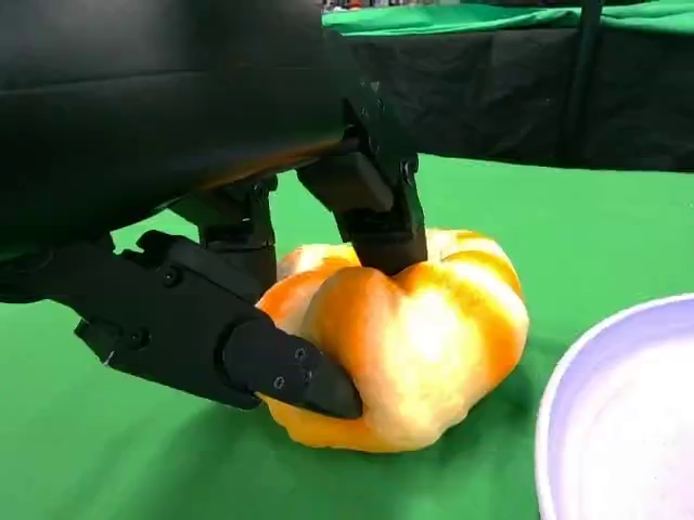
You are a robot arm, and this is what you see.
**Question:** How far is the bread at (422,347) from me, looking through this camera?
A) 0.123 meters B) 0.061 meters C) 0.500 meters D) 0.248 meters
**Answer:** A

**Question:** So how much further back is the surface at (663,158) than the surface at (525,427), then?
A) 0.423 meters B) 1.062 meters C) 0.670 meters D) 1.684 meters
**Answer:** A

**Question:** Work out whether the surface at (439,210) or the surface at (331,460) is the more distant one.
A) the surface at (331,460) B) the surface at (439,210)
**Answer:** B

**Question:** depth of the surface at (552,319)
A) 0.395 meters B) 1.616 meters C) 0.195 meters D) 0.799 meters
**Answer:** C

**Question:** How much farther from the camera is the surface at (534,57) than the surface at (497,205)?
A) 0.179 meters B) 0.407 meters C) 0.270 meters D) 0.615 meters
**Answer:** C

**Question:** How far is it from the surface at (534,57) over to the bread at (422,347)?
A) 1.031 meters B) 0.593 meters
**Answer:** B

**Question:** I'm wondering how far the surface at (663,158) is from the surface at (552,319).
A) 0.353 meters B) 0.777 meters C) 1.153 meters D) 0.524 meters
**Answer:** D

